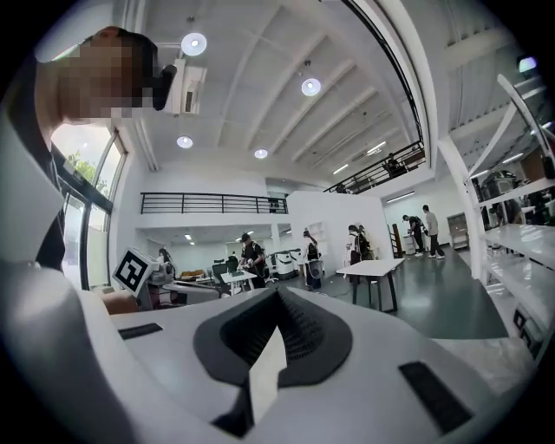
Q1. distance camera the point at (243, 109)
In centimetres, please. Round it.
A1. About 381 cm

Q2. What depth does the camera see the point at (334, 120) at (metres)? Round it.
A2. About 4.57 m

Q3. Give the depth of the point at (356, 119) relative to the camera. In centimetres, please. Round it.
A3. About 442 cm

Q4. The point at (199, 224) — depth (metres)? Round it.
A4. About 4.11 m

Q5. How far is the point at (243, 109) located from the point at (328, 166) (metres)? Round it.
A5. About 6.01 m

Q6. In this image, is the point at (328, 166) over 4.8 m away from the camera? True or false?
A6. True

